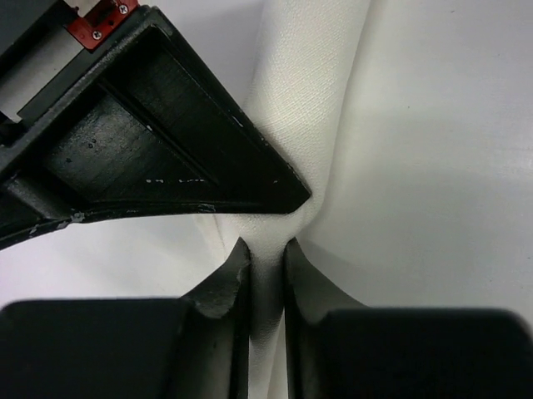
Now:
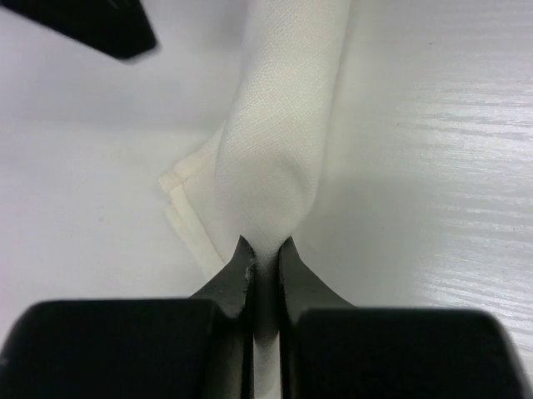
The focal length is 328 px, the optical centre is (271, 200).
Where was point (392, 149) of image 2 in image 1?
[401, 133]
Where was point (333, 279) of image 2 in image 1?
[331, 272]
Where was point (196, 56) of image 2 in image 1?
[226, 43]
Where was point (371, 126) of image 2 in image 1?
[381, 108]
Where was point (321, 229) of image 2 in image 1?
[322, 217]
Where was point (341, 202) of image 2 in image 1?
[344, 190]
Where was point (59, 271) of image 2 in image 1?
[114, 237]
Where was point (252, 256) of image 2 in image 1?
on the gripper
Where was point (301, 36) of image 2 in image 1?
[300, 11]
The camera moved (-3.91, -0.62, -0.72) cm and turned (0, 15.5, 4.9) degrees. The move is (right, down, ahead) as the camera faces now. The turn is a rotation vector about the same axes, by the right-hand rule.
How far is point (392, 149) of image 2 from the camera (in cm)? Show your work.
In image 1: (401, 133)
Lens distortion: small
Without the rotation = (401, 133) rotated by (0, -15.5, -4.9) degrees = (301, 131)
Shift in x = 301 − 392 = -91 px
Pixels from centre = 301 − 271 = 30 px
Depth = (focal length × move right − pixels from centre × move ahead) ÷ shift = (328 × (-3.91) − 30 × (-0.72)) ÷ (-91) = (-1282.48 − (-21.6)) ÷ (-91) = -1260.88 ÷ (-91) = 13.9 cm
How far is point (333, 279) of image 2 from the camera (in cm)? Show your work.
In image 1: (331, 272)
Lens distortion: small
Without the rotation = (331, 272) rotated by (0, -15.5, -4.9) degrees = (247, 269)
Shift in x = 247 − 333 = -86 px
Pixels from centre = 247 − 271 = -24 px
Depth = (focal length × move right − pixels from centre × move ahead) ÷ shift = (328 × (-3.91) − (-24) × (-0.72)) ÷ (-86) = (-1282.48 − 17.28) ÷ (-86) = -1299.76 ÷ (-86) = 15.1 cm
